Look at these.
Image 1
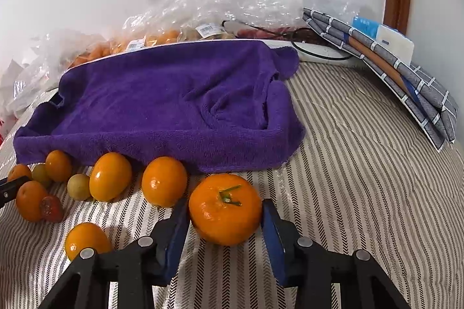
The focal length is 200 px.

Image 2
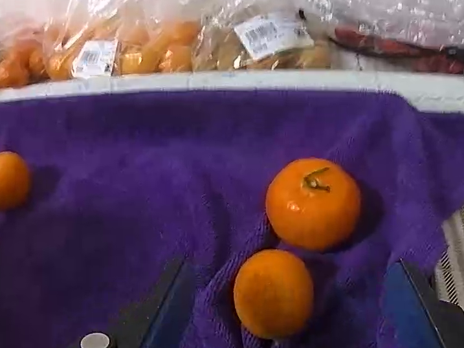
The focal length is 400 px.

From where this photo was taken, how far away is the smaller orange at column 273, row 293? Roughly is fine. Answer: 6 inches
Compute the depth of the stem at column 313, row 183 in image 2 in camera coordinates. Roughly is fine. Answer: 7 inches
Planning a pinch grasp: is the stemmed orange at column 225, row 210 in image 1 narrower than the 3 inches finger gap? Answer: yep
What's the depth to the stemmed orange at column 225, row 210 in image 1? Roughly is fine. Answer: 4 inches
